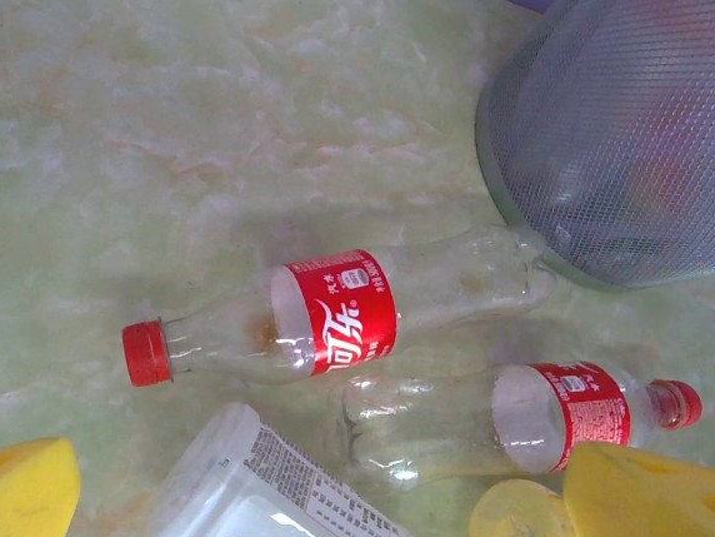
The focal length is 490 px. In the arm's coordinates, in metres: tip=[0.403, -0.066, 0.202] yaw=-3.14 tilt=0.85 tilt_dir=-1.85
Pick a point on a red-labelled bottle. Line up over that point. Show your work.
Red-labelled bottle: at (340, 312)
Where the gripper would land: (232, 431)
Gap right in the picture ≈ 0.048 m
Gap up in the picture ≈ 0.056 m
Picture right, in the arm's axes = (cos(yaw), sin(yaw)) = (cos(-3.14), sin(-3.14)) = (-1.000, -0.002)
Picture up, in the arm's axes = (-sin(yaw), cos(yaw)) = (0.002, -1.000)
Move = gap right · picture right + gap up · picture up = 0.048 · (-1.000, -0.002) + 0.056 · (0.002, -1.000) = (-0.048, -0.056) m
New position = tip + move = (0.403, -0.066) + (-0.048, -0.056) = (0.355, -0.122) m
Length of the move = √((-0.048)² + (-0.056)²) = 0.074 m
Lined up already (within 0.02 m)? 0.074 ≥ 0.02, so no
